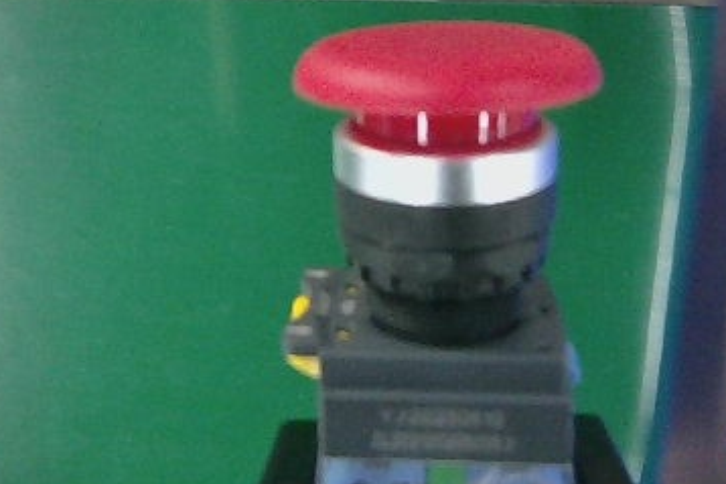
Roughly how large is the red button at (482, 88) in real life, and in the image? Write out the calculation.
True span ~ 4.1 cm
Edges: (295, 88), (599, 88)
Span in pixels = 599 - 295 = 304 px
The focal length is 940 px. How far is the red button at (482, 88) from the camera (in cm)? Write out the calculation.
Distance = focal length * true span / span in pixels = 940 * 4.1 / 304 = 12.7 cm
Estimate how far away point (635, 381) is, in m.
0.271
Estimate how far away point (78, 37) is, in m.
0.243
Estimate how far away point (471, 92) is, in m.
0.118
